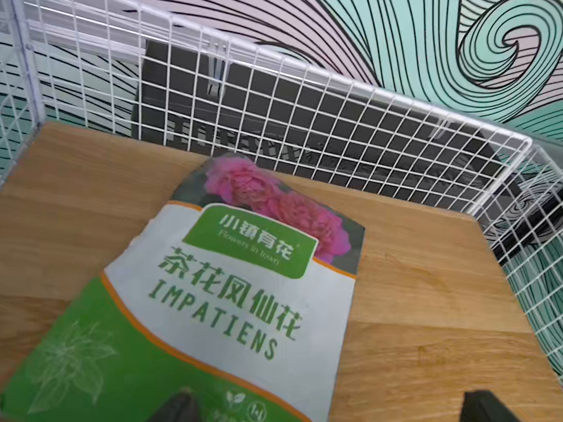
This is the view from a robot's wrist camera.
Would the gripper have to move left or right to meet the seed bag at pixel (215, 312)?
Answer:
left
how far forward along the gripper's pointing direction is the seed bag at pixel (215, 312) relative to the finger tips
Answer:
approx. 4.8 cm
